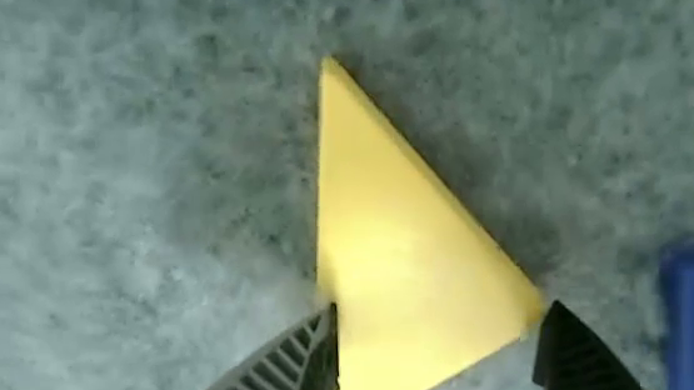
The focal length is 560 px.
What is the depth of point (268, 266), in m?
0.127
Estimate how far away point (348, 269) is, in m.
0.124
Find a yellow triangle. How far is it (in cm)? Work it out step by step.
Position in the image: (429, 295)
Edge pixels: (317, 254), (501, 251)
Span in pixels = sqrt((501 - 317)^2 + (254 - 251)^2) = 184 px
Real span: about 4.1 cm
Distance from the camera = focal length * real span / span in pixels = 560 * 4.1 / 184 = 12.5 cm
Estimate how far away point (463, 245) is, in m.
0.123
